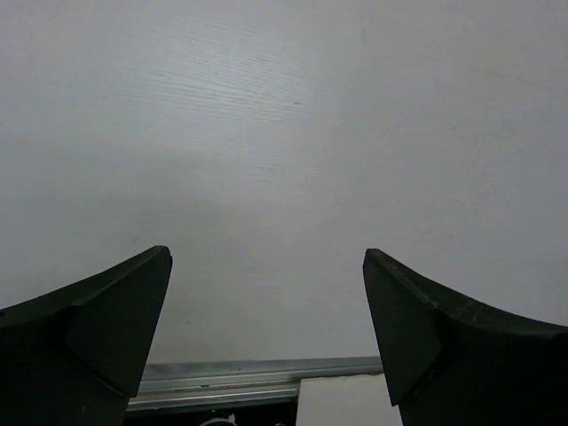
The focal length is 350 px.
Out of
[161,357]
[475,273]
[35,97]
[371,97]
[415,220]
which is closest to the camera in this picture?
[35,97]

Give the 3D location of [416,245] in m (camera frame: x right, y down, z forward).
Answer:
(0.179, 0.037, 0.445)

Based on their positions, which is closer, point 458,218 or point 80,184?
point 80,184

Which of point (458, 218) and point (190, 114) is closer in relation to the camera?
point (190, 114)

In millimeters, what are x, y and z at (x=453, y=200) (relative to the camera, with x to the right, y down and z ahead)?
(230, -21, 453)

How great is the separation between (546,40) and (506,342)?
0.583 meters

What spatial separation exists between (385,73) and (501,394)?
0.404 m

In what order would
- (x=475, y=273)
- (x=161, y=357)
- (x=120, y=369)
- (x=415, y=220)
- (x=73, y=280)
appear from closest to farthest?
(x=120, y=369), (x=73, y=280), (x=161, y=357), (x=415, y=220), (x=475, y=273)

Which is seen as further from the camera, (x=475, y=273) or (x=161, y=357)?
(x=475, y=273)

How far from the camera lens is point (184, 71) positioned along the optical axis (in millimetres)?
339

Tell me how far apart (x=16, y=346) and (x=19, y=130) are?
1.042 ft

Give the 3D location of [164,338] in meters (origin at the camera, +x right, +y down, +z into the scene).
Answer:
(-0.120, 0.130, 0.368)

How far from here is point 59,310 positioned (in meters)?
0.080

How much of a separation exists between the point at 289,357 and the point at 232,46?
1.148 feet

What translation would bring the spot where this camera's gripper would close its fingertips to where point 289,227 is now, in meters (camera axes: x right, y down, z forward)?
(0.019, -0.004, 0.243)

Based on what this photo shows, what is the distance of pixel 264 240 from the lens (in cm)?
38.5

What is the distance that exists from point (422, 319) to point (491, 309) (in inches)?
0.63

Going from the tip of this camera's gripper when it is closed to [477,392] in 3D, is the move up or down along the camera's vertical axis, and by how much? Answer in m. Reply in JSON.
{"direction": "down", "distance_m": 0.017}

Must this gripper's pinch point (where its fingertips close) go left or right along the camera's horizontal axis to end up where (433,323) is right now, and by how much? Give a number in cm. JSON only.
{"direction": "right", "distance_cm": 4.2}

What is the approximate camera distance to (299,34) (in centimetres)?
36.8

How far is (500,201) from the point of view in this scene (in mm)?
477

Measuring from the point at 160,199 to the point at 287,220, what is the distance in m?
0.138

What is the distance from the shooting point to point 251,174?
1.220ft

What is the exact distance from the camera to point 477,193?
46.4 cm

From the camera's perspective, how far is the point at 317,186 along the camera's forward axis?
39.5cm

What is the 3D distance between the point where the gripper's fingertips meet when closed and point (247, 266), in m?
0.239

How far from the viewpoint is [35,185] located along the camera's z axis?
31.5cm
